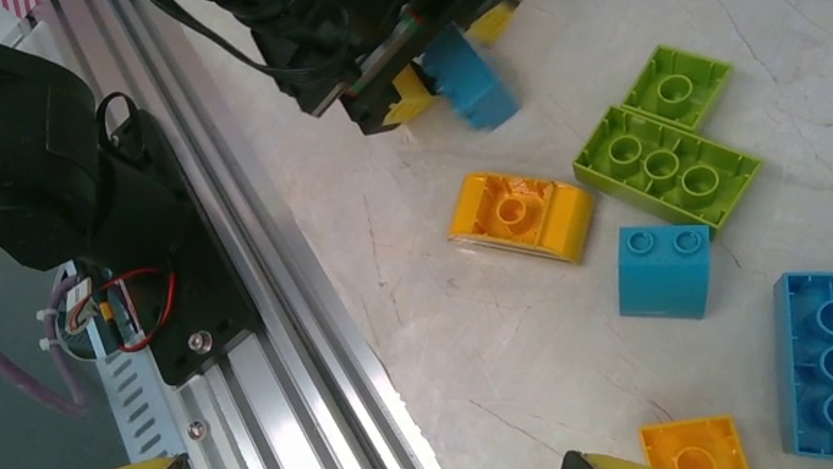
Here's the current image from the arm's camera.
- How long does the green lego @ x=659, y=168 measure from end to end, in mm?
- Looks like 63 millimetres.
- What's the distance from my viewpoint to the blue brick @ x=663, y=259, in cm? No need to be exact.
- About 22 centimetres from the camera.
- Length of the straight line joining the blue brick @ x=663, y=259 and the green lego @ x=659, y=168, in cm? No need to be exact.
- It's about 5 centimetres.
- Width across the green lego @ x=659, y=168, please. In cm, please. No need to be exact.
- Just about 4 centimetres.
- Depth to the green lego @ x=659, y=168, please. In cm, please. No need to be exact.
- Maybe 24 centimetres.
